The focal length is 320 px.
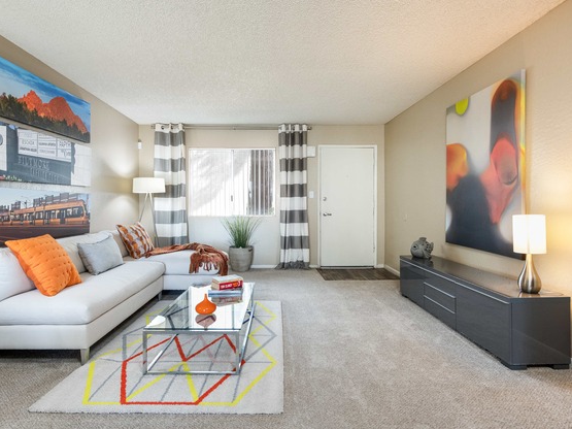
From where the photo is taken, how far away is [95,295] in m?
2.30

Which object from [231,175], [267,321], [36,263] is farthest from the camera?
[231,175]

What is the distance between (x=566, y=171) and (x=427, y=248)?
1503 millimetres

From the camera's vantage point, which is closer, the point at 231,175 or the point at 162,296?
the point at 162,296

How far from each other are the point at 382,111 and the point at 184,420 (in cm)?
458

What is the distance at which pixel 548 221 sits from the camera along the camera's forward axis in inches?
96.4

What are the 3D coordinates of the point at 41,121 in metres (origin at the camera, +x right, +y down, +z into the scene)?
(-2.33, -0.89, 2.89)

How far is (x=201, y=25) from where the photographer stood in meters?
2.41

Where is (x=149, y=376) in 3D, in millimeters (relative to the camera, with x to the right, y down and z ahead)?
(-878, 1043, 1992)

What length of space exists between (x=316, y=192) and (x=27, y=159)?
4.03 metres

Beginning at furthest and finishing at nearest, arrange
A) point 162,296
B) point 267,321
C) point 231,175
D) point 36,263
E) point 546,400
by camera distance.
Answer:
point 231,175 > point 162,296 > point 267,321 > point 36,263 > point 546,400

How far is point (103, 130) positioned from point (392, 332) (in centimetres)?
418

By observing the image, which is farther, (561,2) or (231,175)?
(231,175)

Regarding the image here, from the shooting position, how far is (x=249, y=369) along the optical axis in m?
2.11

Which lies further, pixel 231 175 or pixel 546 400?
pixel 231 175

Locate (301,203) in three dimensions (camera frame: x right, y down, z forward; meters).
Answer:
(0.25, -0.18, 5.41)

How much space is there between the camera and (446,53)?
2984mm

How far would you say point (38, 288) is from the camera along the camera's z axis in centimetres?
224

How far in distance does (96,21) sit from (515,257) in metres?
3.77

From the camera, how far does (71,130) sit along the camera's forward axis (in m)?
3.35

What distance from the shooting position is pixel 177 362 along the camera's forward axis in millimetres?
2199

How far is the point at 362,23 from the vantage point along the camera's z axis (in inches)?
95.9

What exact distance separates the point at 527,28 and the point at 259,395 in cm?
332
